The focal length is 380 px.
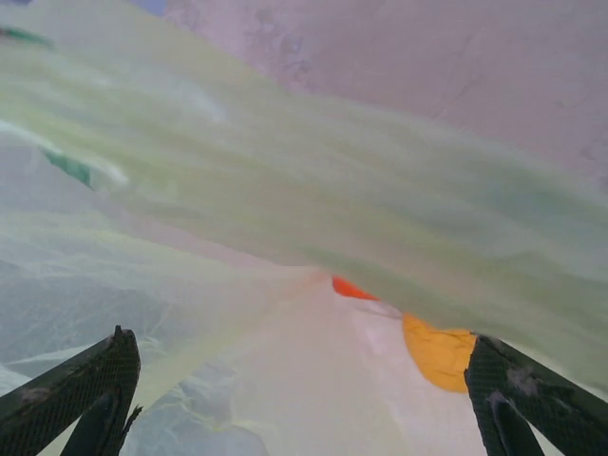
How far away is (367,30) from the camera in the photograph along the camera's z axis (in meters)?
0.314

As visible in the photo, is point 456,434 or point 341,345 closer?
point 456,434

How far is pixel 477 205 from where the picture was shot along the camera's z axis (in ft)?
0.849

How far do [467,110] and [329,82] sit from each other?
0.124m

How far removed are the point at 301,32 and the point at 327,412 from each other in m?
0.351

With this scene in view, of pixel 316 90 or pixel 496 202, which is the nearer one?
pixel 496 202

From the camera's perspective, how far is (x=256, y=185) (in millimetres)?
335

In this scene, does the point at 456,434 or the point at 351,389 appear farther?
the point at 351,389

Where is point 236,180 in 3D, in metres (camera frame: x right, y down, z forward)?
(-0.060, -0.042, 0.342)

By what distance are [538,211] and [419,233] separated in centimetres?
7.7

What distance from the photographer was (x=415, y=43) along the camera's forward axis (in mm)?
292

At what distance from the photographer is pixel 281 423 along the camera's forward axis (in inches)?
14.31

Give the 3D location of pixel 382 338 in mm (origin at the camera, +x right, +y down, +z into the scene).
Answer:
(66, 93, 307)

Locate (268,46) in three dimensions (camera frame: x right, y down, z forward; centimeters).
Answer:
(-3.3, -17.9, 37.2)

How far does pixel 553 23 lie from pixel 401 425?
309 mm

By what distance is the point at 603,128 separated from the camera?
228 millimetres

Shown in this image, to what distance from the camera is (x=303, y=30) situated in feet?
1.145

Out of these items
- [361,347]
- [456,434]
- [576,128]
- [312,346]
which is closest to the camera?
[576,128]

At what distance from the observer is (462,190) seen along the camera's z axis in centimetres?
26.5

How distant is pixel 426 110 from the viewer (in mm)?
287

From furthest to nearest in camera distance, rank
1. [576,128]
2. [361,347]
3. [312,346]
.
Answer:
[312,346], [361,347], [576,128]

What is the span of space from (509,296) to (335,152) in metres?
0.166

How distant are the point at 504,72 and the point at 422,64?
0.197 ft
